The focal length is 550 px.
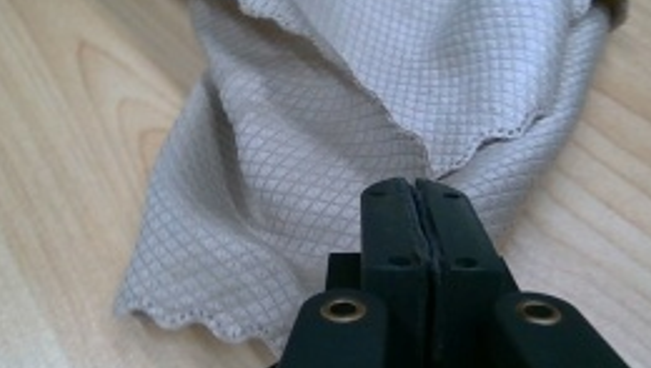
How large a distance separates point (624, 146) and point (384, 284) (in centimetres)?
11.2

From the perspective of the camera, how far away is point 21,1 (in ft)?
0.654

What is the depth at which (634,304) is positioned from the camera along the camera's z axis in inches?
4.90

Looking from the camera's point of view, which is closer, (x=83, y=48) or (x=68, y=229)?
(x=68, y=229)

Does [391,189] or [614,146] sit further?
[614,146]

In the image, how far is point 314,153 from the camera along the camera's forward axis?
12.6 cm

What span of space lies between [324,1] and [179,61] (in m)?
0.050

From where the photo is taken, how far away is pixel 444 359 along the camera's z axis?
0.072 m

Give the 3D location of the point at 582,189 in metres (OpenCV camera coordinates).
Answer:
(0.070, 0.001, 0.143)

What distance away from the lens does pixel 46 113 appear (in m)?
0.170

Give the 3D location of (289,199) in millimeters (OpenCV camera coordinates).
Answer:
(-7, 3, 118)

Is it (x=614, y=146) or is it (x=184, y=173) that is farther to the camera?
(x=614, y=146)

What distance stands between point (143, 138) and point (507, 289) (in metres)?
0.122

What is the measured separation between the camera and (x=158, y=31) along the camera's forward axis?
0.612ft

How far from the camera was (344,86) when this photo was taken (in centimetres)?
14.0

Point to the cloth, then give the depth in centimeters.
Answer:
(336, 96), 13.9 centimeters

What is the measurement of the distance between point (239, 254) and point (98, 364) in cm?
4.9

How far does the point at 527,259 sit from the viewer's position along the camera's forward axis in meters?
0.133
